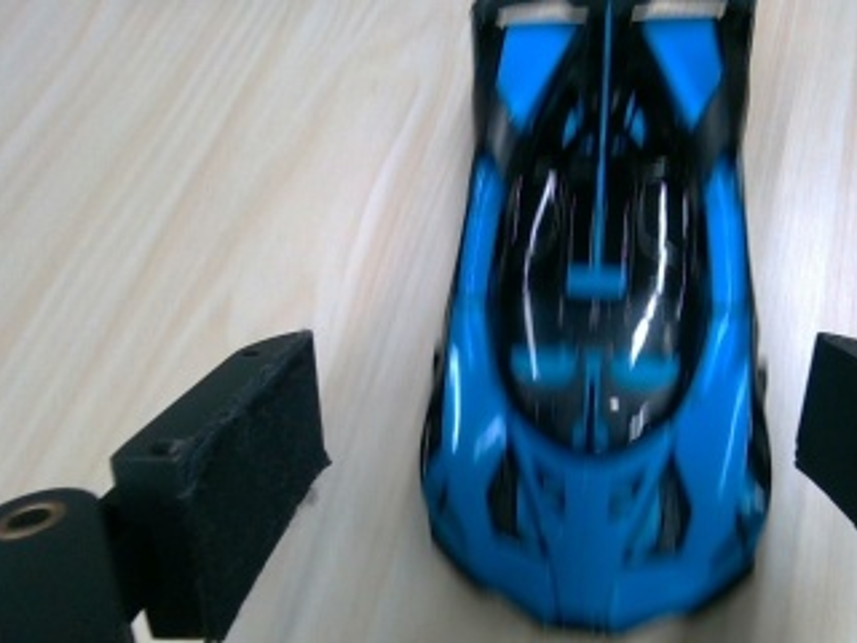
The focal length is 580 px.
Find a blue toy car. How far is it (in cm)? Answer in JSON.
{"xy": [598, 440], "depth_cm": 9.5}
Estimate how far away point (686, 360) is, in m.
0.10
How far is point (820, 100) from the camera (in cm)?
15.9
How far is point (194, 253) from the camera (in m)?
0.17
